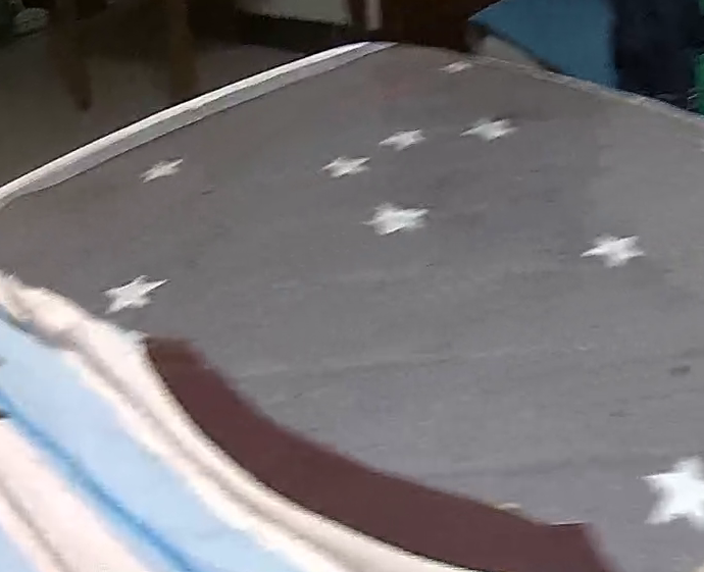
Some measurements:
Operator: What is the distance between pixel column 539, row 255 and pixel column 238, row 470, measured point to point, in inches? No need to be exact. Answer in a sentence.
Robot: The 3D distance between pixel column 539, row 255 and pixel column 238, row 470 comes to 7 in.
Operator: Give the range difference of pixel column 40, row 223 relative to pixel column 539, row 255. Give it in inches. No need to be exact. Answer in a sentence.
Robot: In this image, pixel column 40, row 223 is behind pixel column 539, row 255 by roughly 3 in.
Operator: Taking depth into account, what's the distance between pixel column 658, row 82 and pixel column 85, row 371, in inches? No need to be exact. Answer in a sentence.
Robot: The segment joining pixel column 658, row 82 and pixel column 85, row 371 has a length of 46 in.
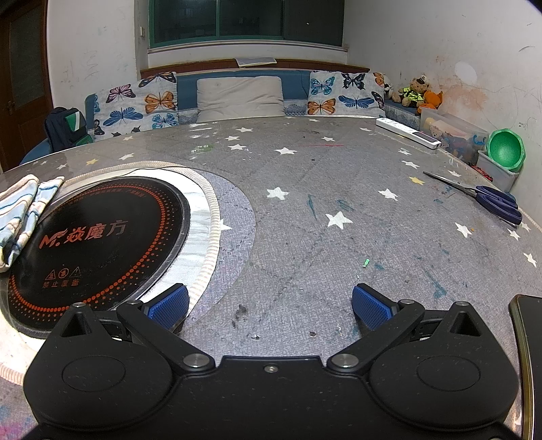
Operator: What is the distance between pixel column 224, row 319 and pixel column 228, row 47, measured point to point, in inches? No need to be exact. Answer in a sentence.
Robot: The 3D distance between pixel column 224, row 319 and pixel column 228, row 47 comes to 98 in.
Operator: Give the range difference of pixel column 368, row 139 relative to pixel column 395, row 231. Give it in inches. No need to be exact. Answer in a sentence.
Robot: In this image, pixel column 368, row 139 is behind pixel column 395, row 231 by roughly 8 in.
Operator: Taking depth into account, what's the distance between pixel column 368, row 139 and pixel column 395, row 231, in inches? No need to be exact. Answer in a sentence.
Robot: The segment joining pixel column 368, row 139 and pixel column 395, row 231 has a length of 11 in.
